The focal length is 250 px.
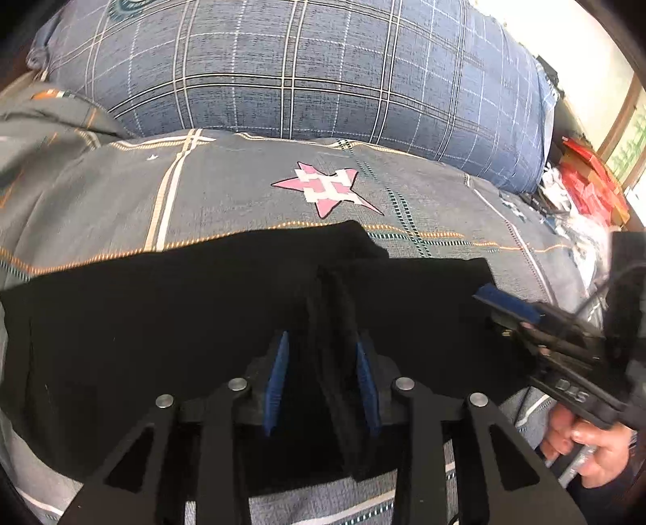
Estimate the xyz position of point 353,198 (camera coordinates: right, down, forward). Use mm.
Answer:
(32, -71, 239)

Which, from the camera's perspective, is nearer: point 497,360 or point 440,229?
point 497,360

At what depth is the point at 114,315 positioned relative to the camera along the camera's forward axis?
10.4 cm

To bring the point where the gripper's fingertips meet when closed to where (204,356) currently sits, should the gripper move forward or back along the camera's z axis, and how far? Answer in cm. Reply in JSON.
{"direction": "back", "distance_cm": 2.2}

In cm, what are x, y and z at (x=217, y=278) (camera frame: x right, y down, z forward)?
(-6.0, 0.4, 13.4)

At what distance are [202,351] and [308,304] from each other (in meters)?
0.062

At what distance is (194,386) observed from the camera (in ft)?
0.326

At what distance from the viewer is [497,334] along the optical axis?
154 mm

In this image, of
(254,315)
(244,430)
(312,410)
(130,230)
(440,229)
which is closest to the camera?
(244,430)

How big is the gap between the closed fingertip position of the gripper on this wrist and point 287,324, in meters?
0.019

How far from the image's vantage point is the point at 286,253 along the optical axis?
0.153 m

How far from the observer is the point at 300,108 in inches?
12.37

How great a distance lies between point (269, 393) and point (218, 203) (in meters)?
0.172

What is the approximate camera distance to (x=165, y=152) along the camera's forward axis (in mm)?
238

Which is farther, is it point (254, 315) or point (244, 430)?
point (254, 315)

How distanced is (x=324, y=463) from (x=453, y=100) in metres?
0.551

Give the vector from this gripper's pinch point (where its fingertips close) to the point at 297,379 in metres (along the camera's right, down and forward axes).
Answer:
(-0.011, 0.019, -0.018)

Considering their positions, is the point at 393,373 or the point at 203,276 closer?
the point at 393,373

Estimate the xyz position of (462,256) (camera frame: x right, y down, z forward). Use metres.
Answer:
(0.147, -0.015, 0.228)

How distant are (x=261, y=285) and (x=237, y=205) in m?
0.097

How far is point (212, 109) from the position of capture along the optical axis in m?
0.276

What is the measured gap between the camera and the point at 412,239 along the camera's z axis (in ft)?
0.721

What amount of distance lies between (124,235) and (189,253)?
0.268ft

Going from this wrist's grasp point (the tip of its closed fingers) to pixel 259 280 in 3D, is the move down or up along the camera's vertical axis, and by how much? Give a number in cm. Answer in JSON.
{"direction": "up", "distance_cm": 2.9}

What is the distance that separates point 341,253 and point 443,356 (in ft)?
0.310

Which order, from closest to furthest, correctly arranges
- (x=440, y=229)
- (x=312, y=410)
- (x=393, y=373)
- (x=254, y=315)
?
1. (x=393, y=373)
2. (x=312, y=410)
3. (x=254, y=315)
4. (x=440, y=229)

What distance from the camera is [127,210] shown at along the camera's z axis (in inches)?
6.71
